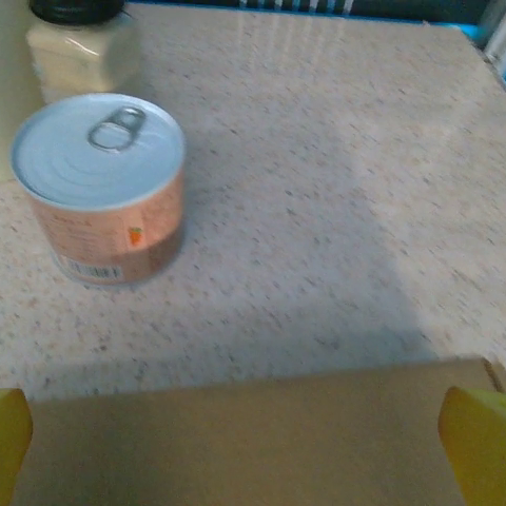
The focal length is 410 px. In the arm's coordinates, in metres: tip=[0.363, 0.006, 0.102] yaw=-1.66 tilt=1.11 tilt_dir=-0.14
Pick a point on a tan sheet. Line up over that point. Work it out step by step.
Tan sheet: at (248, 438)
Spot straight below the gripper: (217, 460)
Error right in the picture: about 0.010 m
Error up in the picture: about 0.007 m
Picture right, in the arm's axes = (cos(yaw), sin(yaw)) = (cos(-1.66), sin(-1.66)) = (-0.089, -0.996)
Picture up, in the arm's axes = (-sin(yaw), cos(yaw)) = (0.996, -0.089)
Move = error right * picture right + error up * picture up = 0.010 * (-0.089, -0.996) + 0.007 * (0.996, -0.089) = (0.006, -0.011) m
New position = tip + move = (0.363, 0.006) + (0.006, -0.011) = (0.369, -0.005) m
Distance to move = sqrt(0.006^2 + (-0.011)^2) = 0.013 m
Lined up before the move (within 0.02 m)? 0.013 < 0.02, so yes
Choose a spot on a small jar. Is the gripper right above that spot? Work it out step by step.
Small jar: at (79, 47)
Spot straight below the gripper: (217, 460)
Error right in the picture: about -0.068 m
Error up in the picture: about 0.160 m
Picture right, in the arm's axes = (cos(yaw), sin(yaw)) = (cos(-1.66), sin(-1.66)) = (-0.089, -0.996)
Picture up, in the arm's axes = (-sin(yaw), cos(yaw)) = (0.996, -0.089)
Move = error right * picture right + error up * picture up = -0.068 * (-0.089, -0.996) + 0.160 * (0.996, -0.089) = (0.165, 0.053) m
New position = tip + move = (0.363, 0.006) + (0.165, 0.053) = (0.528, 0.059) m
Distance to move = sqrt(0.165^2 + 0.053^2) = 0.173 m
Lined up (within 0.02 m)? 0.173 >= 0.02, so no
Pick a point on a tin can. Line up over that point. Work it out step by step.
Tin can: at (100, 190)
Spot straight below the gripper: (217, 460)
Error right in the picture: about -0.051 m
Error up in the picture: about 0.094 m
Picture right, in the arm's axes = (cos(yaw), sin(yaw)) = (cos(-1.66), sin(-1.66)) = (-0.089, -0.996)
Picture up, in the arm's axes = (-sin(yaw), cos(yaw)) = (0.996, -0.089)
Move = error right * picture right + error up * picture up = -0.051 * (-0.089, -0.996) + 0.094 * (0.996, -0.089) = (0.098, 0.042) m
New position = tip + move = (0.363, 0.006) + (0.098, 0.042) = (0.461, 0.048) m
Distance to move = sqrt(0.098^2 + 0.042^2) = 0.107 m
Lined up before the move (within 0.02 m)? 0.107 >= 0.02, so no
